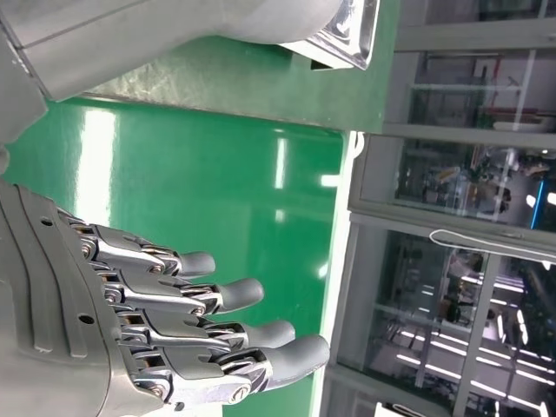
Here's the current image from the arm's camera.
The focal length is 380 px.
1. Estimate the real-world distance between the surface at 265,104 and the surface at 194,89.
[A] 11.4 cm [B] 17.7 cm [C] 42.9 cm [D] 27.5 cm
A
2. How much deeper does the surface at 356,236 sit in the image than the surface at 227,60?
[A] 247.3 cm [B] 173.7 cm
A
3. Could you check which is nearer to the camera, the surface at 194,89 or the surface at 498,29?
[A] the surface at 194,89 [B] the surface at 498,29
A
